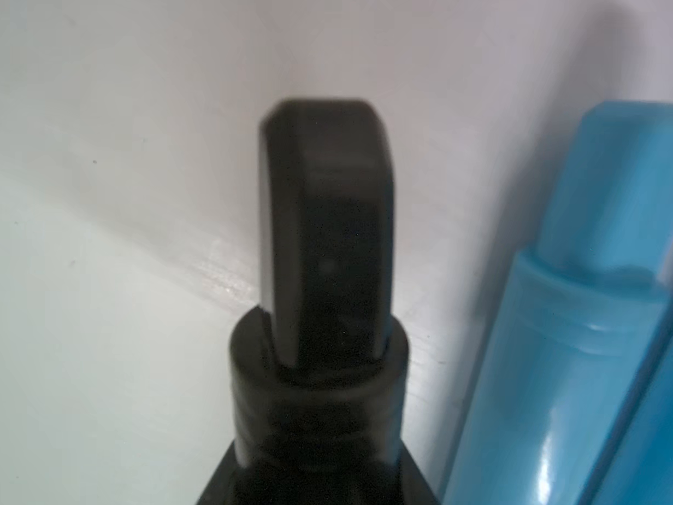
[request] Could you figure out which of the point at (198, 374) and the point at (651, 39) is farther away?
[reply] The point at (198, 374).
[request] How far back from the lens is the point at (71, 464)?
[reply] 13.0 centimeters.
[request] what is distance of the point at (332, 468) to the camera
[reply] 5.8 centimeters.
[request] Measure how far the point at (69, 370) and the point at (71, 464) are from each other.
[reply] 4.4 centimeters.
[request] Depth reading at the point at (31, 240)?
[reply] 9.4 centimeters.
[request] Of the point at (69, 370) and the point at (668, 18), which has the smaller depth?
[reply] The point at (668, 18).
